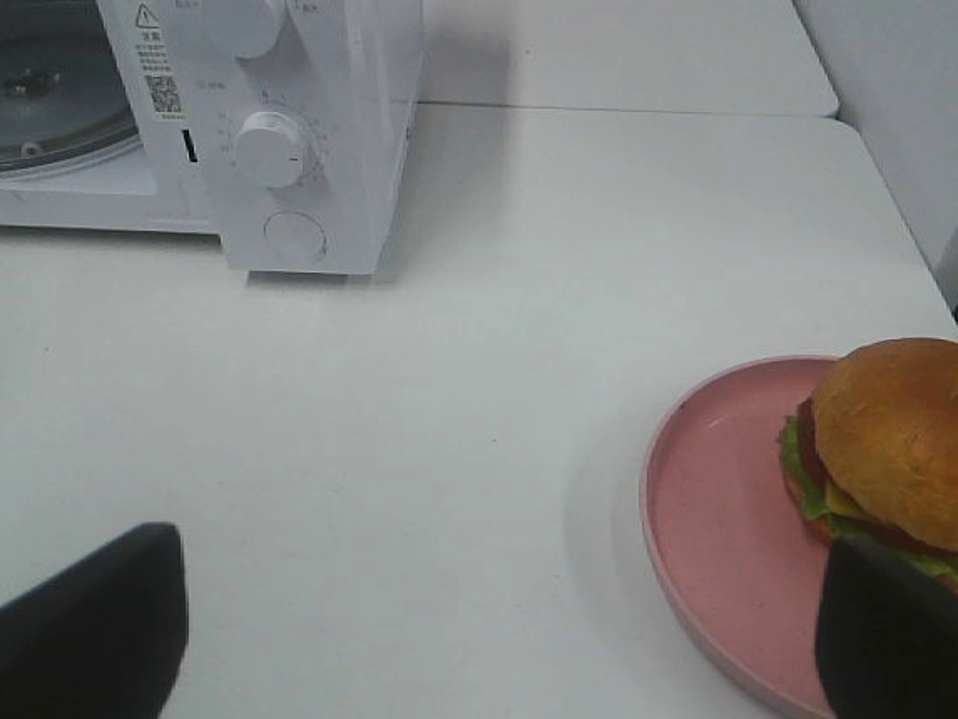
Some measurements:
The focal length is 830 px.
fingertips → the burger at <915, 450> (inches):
10
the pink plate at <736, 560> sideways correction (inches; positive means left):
-4
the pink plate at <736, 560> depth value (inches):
15
